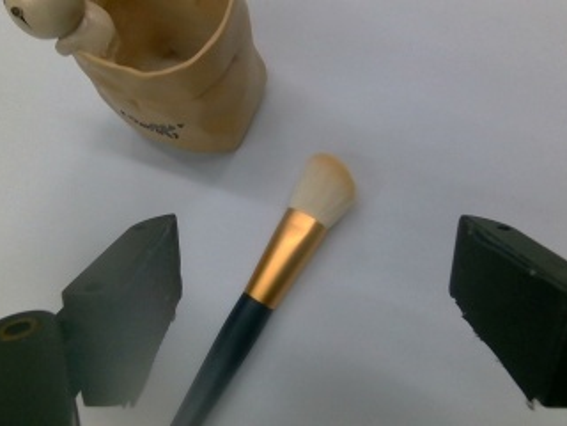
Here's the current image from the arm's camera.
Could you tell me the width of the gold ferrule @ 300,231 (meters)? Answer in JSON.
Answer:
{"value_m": 0.019}
